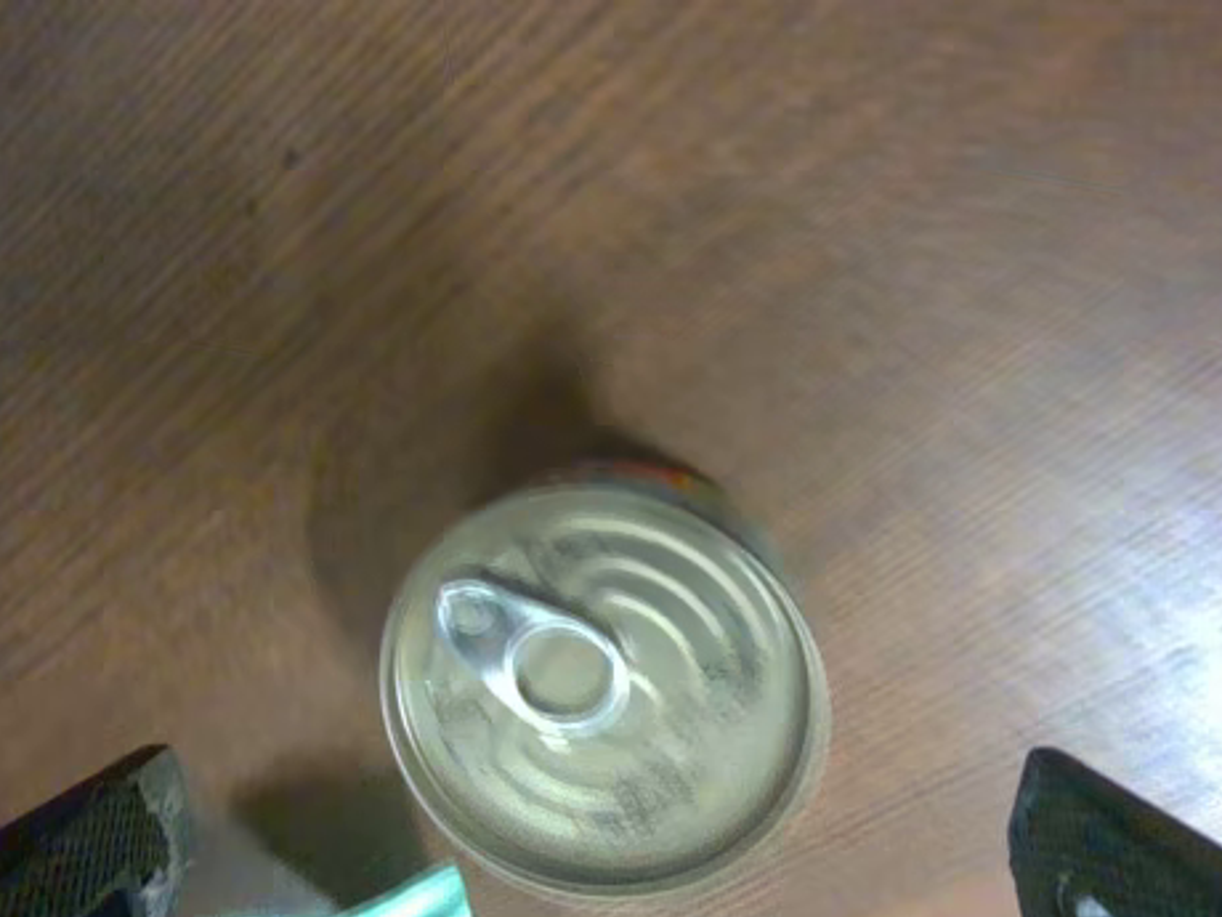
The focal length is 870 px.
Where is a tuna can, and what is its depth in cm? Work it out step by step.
Pixel: (609, 716)
Edge pixels: (504, 497), (696, 882)
Size in the image = √((696 - 504)² + (882 - 497)²) = 430 px
Real size ≈ 7.5 cm
Distance from the camera = focal length · real size / size in the image = 870 · 7.5 / 430 = 15.2 cm
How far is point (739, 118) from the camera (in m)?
0.153
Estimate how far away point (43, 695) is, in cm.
19.9
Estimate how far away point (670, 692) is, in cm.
14.6
